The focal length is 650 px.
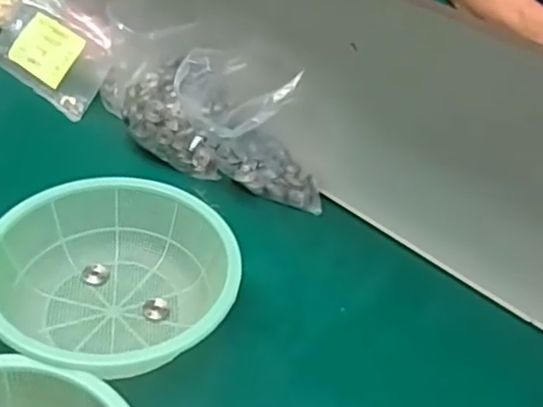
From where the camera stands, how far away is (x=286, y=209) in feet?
2.103

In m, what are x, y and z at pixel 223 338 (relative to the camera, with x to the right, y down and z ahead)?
(-0.038, 0.106, 0.512)

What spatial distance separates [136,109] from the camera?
0.636 meters

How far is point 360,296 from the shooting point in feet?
1.863

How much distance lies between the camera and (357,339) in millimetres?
532

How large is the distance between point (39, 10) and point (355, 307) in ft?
1.699

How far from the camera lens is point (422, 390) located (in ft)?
1.651

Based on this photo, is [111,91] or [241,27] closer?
[241,27]

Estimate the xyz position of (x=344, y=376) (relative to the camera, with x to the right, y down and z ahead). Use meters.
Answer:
(0.056, 0.134, 0.506)

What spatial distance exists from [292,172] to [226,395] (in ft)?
0.824

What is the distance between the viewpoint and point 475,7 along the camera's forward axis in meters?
0.984

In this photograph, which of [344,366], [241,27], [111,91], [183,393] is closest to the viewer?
[183,393]

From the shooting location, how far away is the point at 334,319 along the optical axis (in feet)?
1.795

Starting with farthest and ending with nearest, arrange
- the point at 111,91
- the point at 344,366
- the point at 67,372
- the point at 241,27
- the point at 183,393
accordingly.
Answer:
the point at 111,91, the point at 241,27, the point at 344,366, the point at 183,393, the point at 67,372

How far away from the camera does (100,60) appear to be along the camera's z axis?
712mm

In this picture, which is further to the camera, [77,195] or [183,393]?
[77,195]

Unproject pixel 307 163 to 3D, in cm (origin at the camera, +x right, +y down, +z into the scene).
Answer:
(3.5, -3.9, 63.5)

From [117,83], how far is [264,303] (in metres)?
0.316

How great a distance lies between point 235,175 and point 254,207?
3.9cm

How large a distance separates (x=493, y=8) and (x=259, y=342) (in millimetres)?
675

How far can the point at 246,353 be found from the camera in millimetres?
507

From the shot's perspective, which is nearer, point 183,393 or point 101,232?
point 183,393

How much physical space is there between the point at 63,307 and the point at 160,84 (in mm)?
251
